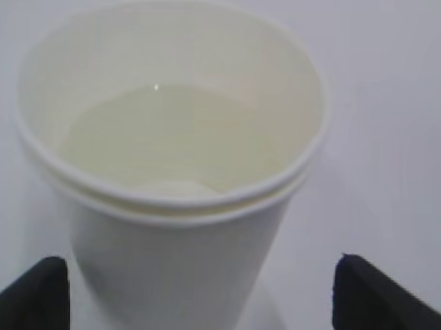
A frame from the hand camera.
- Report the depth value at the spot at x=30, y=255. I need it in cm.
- 15.7 centimeters
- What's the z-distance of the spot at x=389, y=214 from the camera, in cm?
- 18.7 centimeters
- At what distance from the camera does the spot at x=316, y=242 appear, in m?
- 0.174 meters
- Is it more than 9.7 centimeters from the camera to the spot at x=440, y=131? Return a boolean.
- True
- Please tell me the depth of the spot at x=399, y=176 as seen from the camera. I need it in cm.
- 20.4 centimeters
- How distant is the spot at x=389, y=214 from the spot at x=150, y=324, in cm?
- 10.0 centimeters
